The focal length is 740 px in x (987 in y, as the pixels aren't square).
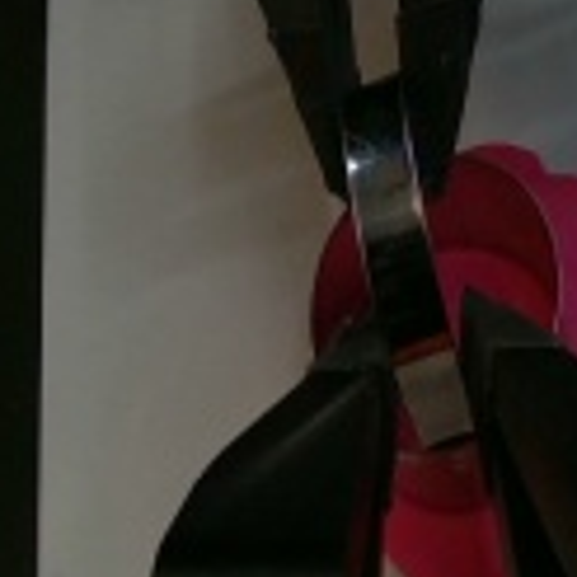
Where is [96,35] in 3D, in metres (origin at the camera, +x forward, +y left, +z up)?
(0.308, 0.077, 0.077)

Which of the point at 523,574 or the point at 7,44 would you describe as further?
the point at 7,44

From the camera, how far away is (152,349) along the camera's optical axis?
0.24 m

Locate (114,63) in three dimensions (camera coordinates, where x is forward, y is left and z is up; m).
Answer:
(0.297, 0.067, 0.066)

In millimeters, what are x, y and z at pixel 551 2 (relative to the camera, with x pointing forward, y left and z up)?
(229, -86, 70)

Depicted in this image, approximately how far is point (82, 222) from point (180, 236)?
4.2 centimetres

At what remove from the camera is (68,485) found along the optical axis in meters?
0.23

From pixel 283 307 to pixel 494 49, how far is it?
0.09 m

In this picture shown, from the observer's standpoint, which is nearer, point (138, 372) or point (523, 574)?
point (523, 574)

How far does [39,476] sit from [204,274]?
2.65 inches

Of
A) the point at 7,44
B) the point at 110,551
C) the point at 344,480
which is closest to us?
the point at 344,480

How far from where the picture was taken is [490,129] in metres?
0.22

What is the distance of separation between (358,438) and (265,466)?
0.042ft

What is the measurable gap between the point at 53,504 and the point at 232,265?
0.247ft

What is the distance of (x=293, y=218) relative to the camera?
9.38 inches

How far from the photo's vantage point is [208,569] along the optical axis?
0.07 meters

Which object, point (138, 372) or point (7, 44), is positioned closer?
point (138, 372)

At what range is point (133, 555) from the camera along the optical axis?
21.6cm

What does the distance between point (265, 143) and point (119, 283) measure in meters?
0.06

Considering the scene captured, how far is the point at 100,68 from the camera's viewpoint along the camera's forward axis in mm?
299

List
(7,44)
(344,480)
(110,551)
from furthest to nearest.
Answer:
1. (7,44)
2. (110,551)
3. (344,480)

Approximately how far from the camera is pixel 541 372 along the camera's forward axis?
103 mm

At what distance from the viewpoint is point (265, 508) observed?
0.268 ft
